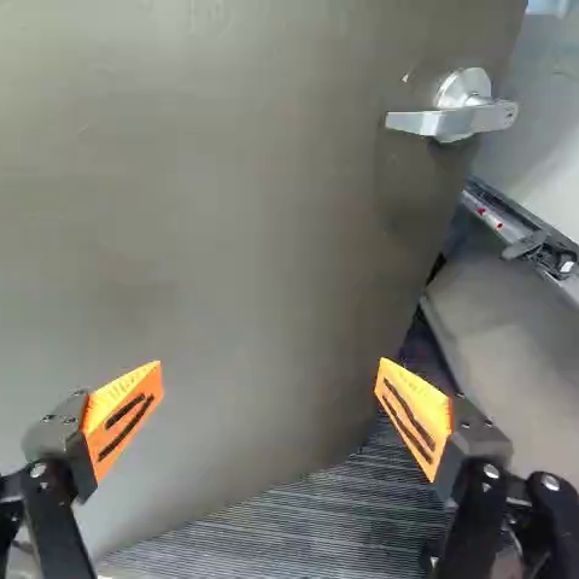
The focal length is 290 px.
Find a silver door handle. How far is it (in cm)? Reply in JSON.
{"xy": [467, 111], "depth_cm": 30.7}
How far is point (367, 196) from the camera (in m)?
0.392
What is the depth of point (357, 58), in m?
0.291
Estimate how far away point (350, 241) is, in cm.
42.9
